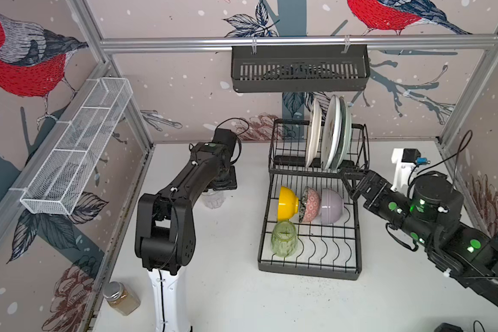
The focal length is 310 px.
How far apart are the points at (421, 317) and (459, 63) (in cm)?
79.1
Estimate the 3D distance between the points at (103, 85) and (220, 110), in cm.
39.4
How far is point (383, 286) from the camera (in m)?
0.869
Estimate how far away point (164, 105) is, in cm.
113.7
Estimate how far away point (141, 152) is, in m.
1.263
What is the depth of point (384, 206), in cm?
58.3
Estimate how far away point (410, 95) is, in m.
1.126
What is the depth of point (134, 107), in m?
1.131
